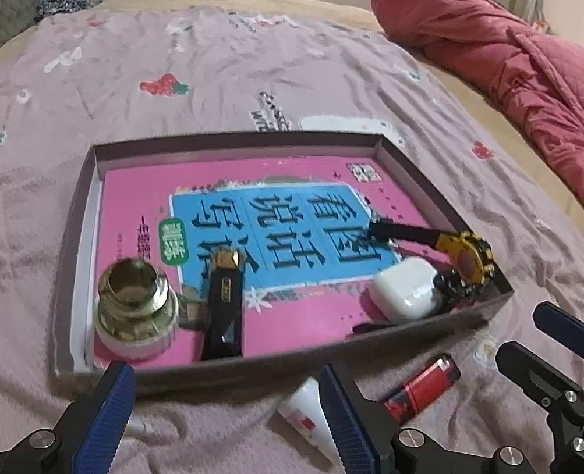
Input: Work out how far the shallow brown box at [82, 248] is from the red lighter at [423, 387]. Give it in cm.
Output: Estimated: 24.9 centimeters.
Input: Which is at a greater distance from the camera, the pink book at [295, 317] or the gold-capped jar at [136, 310]?
Output: The pink book, I'd say.
Input: Guess how far the red lighter at [423, 387] is from the lens. Give it in cm.
Output: Maybe 20.7 centimeters.
Input: Guess how far the white earbud case at [404, 289] is from the lens. Give it in cm.
Output: I'd estimate 22.8 centimeters.
Input: Given the shallow brown box at [82, 248] and the small white bottle at [304, 407], return the one closer to the camera.
Output: That's the small white bottle.
Input: Work out how far the black lighter at [223, 306] is from the camera's viewpoint. Give it in cm.
Output: Estimated at 19.2 centimeters.
Input: Depth to the black-and-yellow watch at [464, 256], please. Give it in cm.
Output: The depth is 26.2 centimeters.
Input: distance from camera to the point at [26, 348]? Give it in cm.
Output: Its depth is about 16.4 centimeters.
